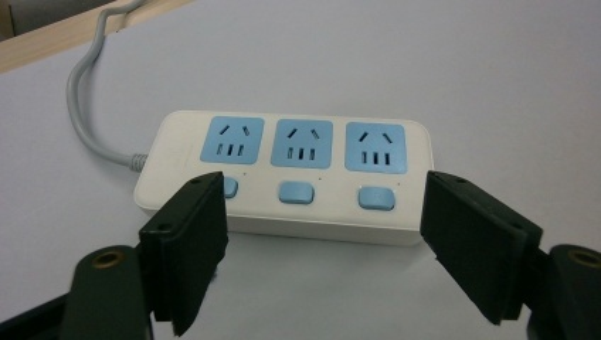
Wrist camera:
Give a pixel on the strip, and its distance along the optical axis in cm. Format: JSON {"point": [184, 145], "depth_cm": 18.7}
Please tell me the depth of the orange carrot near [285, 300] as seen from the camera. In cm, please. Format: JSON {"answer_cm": null}
